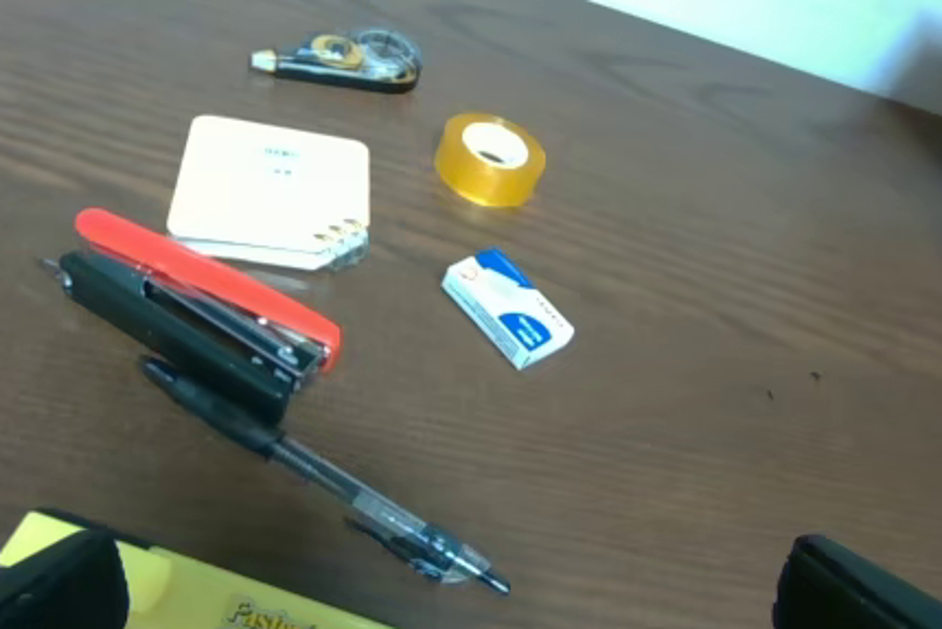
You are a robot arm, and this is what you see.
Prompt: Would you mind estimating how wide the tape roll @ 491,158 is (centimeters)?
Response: 5.2 cm

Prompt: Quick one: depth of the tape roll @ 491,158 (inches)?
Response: 14.1 in

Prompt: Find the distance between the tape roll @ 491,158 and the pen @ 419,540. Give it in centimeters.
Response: 20.2 cm

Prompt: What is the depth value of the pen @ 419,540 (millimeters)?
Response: 227 mm

